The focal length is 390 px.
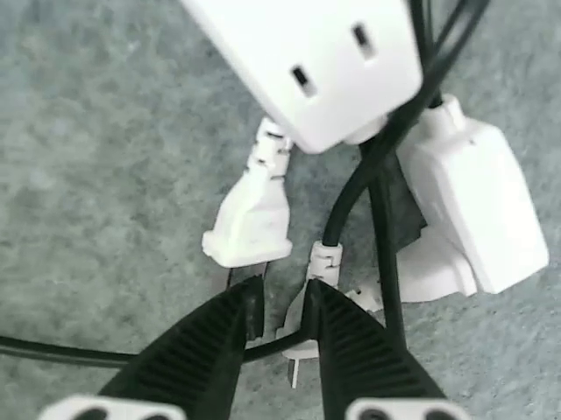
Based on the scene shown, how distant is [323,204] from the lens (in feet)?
0.411

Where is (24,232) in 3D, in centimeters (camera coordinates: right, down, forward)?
(-6.7, 0.6, 10.1)

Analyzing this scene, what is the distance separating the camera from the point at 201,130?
10.2 cm

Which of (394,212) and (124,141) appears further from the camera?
(394,212)

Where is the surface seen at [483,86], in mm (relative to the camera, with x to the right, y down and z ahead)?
(60, -39, 123)

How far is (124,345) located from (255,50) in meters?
0.105

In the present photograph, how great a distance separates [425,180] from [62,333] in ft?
0.384

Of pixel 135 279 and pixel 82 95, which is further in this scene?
pixel 135 279

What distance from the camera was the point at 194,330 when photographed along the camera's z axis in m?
0.096

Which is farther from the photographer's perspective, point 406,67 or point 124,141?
point 124,141

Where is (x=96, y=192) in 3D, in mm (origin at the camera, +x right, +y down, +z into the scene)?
(-49, -5, 102)

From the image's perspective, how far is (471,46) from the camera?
0.377 feet

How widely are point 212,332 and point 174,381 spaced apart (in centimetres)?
1.6

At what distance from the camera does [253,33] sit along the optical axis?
6.4 cm

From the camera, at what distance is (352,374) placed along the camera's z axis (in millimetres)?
84

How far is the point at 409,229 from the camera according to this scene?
0.466ft

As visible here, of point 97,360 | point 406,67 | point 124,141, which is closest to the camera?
point 406,67

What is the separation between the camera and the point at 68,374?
0.416ft

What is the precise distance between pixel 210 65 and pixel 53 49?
0.033 m

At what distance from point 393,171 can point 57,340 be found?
116mm

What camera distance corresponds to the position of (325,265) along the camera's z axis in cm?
13.1

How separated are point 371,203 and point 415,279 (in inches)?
1.24

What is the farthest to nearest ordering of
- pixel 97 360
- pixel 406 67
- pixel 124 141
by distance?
pixel 97 360 > pixel 124 141 > pixel 406 67
